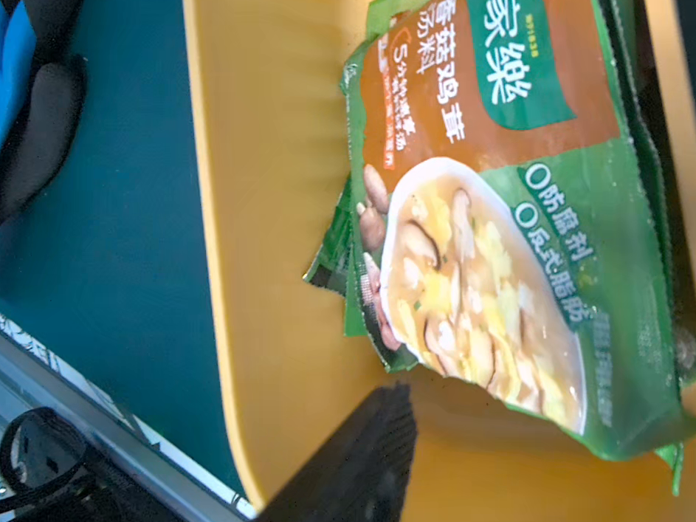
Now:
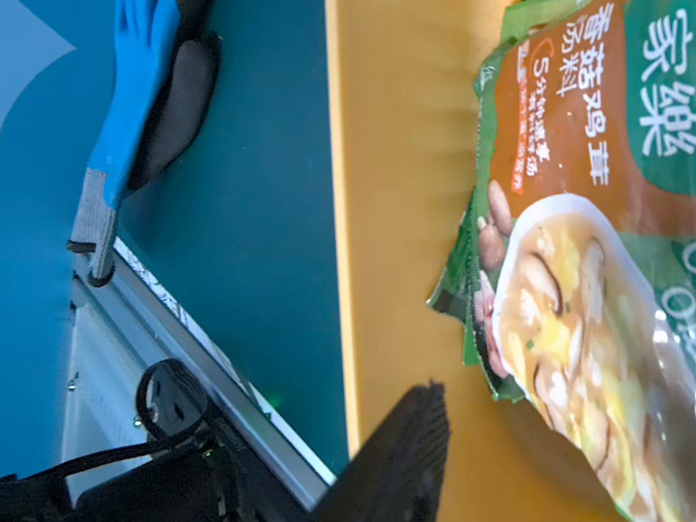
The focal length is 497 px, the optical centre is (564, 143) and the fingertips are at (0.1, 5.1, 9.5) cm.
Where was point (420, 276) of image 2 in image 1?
[295, 254]
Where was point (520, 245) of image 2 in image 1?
[398, 218]
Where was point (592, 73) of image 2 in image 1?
[447, 49]
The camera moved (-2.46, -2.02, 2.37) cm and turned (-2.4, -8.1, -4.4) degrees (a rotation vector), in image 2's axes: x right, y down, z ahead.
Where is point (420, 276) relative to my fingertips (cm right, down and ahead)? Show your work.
In image 1: (295, 254)
Lens distortion: small
With the camera's turn undone = (295, 254) rotated by (2.4, 8.1, 4.4) degrees = (375, 209)
Disparity in y = 209 - 276 = -67 px
Pixels from centre = 209 - 143 = 66 px
Depth = (focal length · move down - pixels from centre · move ahead) / disparity = (497 · (-2.02) - 66 · 2.37) / (-67) = (-1003.94 - 156.42) / (-67) = -1160.36 / (-67) = 17.3 cm
Right of the camera ≈ -5.0 cm
Down from the camera ≈ 4.3 cm
From the fingertips = (right, down, depth) - fingertips = (-5.0, 4.3, 17.3) - (0.1, 5.1, 9.5) = (-5.1, -0.8, 7.8) cm
Would the fingertips close on that exact spot? no
